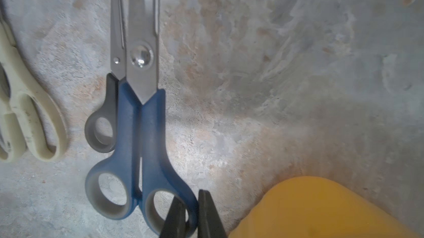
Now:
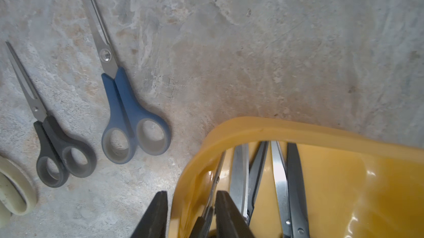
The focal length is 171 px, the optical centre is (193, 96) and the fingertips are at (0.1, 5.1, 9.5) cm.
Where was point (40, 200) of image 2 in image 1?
[68, 152]
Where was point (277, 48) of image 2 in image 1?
[410, 133]
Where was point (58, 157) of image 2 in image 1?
[116, 122]
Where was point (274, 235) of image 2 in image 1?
out of view
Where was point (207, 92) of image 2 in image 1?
[316, 138]
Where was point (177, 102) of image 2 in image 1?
[279, 131]
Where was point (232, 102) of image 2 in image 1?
[333, 158]
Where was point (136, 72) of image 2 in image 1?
[254, 81]
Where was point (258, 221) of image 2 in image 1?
out of view
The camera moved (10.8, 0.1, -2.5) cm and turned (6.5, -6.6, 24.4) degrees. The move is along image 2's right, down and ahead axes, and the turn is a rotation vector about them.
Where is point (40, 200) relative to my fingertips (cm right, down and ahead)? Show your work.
In image 1: (68, 152)
Lens distortion: small
Without the rotation = (68, 152) rotated by (-6.5, 6.6, -24.4) degrees = (126, 213)
Disparity in x = 126 - 40 = 86 px
Pixels from centre = 126 - 193 = -67 px
Depth = (focal length * move right - pixels from centre * move ahead) / disparity = (171 * 10.8 - (-67) * (-2.5)) / 86 = (1846.8 - 167.5) / 86 = 1679.3 / 86 = 19.5 cm
Right of the camera ~ -17.5 cm
Down from the camera ~ 11.1 cm
From the fingertips = (right, down, depth) - fingertips = (-17.5, 11.1, 19.5) - (0.1, 5.1, 9.5) = (-17.6, 6.0, 10.0) cm
Is that point where the fingertips would close? no
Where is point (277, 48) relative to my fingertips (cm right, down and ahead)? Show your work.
In image 1: (410, 133)
Lens distortion: small
Without the rotation = (410, 133) rotated by (-6.5, 6.6, -24.4) degrees = (470, 46)
Disparity in x = 470 - 277 = 193 px
Pixels from centre = 470 - 193 = 277 px
Depth = (focal length * move right - pixels from centre * move ahead) / disparity = (171 * 10.8 - 277 * (-2.5)) / 193 = (1846.8 - (-692.5)) / 193 = 2539.3 / 193 = 13.2 cm
Right of the camera ~ 6.5 cm
Down from the camera ~ -3.5 cm
From the fingertips = (right, down, depth) - fingertips = (6.5, -3.5, 13.2) - (0.1, 5.1, 9.5) = (6.4, -8.6, 3.7) cm
Is that point where the fingertips would close? no
